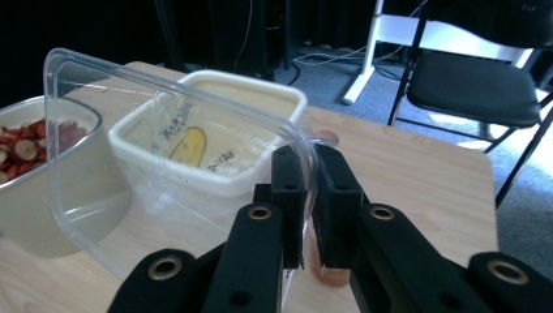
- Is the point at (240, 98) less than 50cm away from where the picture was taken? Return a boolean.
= true
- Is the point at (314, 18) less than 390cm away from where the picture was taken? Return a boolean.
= true
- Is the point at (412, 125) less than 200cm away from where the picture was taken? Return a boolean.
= true
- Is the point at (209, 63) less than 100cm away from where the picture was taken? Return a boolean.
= false
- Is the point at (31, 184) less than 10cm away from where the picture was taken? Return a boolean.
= false
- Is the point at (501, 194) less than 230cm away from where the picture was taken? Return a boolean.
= true
